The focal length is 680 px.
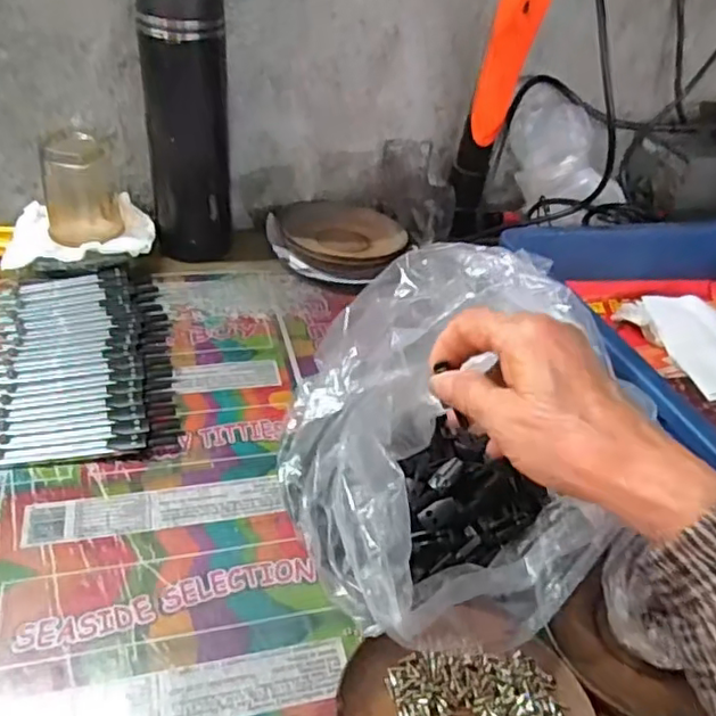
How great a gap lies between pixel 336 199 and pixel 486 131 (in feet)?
0.530

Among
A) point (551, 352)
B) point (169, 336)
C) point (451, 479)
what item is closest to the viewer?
point (551, 352)

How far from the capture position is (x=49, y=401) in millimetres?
445

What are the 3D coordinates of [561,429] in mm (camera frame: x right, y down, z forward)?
(83, 29, 277)

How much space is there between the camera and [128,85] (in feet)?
1.876

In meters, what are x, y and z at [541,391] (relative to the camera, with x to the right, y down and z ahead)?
(0.076, 0.014, 0.283)

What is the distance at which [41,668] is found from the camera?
31.6 centimetres

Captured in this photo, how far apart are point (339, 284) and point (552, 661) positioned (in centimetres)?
36.5

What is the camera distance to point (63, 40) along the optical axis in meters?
0.540

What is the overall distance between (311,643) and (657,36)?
2.179 feet

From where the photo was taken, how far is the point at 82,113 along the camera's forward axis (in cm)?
57.1

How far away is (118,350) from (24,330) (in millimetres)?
75

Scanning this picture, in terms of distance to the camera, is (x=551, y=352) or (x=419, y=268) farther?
(x=419, y=268)

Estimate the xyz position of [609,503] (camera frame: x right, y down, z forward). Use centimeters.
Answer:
(10.0, 5.8, 27.1)

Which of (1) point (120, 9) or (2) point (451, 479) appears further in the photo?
(1) point (120, 9)

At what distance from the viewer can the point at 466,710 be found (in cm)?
30.9

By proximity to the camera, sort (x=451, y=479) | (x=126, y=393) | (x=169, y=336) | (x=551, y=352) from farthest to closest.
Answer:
(x=169, y=336) > (x=126, y=393) > (x=451, y=479) > (x=551, y=352)

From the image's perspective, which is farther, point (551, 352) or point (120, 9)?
point (120, 9)

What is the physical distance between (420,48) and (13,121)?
13.88 inches

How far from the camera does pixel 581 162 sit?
68.0cm

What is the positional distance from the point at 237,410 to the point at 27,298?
0.203m

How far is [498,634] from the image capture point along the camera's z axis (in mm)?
337

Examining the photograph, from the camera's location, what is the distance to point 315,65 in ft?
1.991
